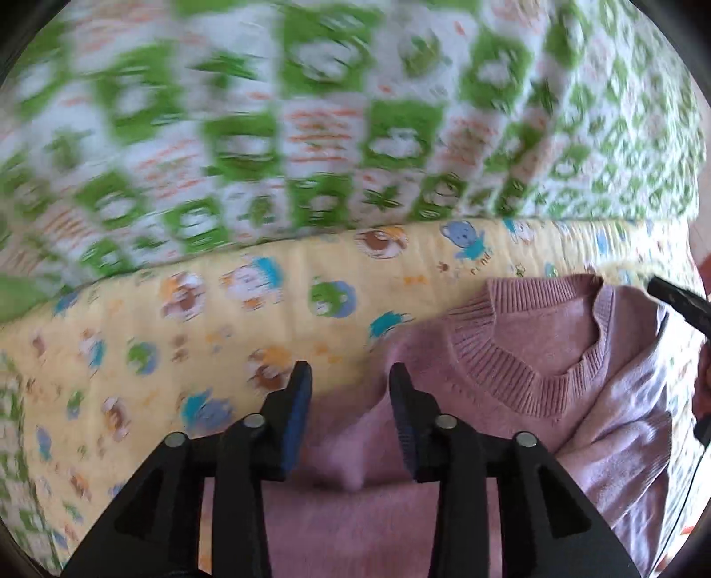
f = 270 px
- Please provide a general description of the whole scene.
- A dusty pink garment with a ribbed neckline lies on a pale yellow fabric printed with small colourful cartoon figures. Behind it is a white fabric with green squares and animal prints. Black gripper fingers extend into view from the bottom, and part of another dark device is visible at the right edge.
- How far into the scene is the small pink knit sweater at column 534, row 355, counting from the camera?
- 169 mm
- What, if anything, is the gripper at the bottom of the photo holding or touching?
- The gripper's fingers are positioned over the pink garment, but it is not clear whether they are touching it.
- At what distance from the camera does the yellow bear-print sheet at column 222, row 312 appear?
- 162 mm
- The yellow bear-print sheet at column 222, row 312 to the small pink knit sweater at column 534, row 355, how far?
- 222 mm
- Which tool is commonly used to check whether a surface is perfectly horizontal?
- A spirit level
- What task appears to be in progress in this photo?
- Folding or arranging clothing
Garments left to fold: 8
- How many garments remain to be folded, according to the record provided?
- There are 8 garments left to fold.
